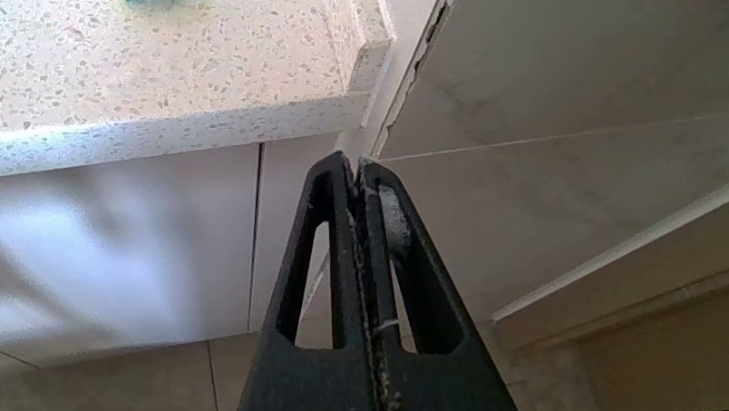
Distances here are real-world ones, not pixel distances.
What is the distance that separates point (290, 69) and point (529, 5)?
0.412 ft

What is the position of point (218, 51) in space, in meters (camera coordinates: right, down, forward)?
(-0.079, -0.083, 0.305)

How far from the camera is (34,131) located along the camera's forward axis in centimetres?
26.8

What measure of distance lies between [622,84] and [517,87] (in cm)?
7.0

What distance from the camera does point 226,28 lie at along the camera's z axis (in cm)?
31.1

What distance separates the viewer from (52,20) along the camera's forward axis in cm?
29.1

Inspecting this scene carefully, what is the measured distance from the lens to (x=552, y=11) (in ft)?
0.831

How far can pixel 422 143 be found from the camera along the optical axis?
0.349 metres

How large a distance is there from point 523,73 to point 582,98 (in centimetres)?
6.3

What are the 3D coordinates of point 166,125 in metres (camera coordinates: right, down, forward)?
(-0.103, -0.041, 0.291)

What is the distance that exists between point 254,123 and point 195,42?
5.4 cm

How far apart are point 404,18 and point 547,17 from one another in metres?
0.060

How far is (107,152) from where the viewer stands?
0.976 feet

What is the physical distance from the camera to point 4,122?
266 millimetres

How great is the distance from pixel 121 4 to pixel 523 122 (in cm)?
23.8

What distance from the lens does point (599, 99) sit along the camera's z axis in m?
0.348

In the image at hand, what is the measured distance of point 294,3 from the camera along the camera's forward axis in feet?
1.068

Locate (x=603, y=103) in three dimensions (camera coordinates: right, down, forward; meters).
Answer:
(0.137, -0.059, 0.354)
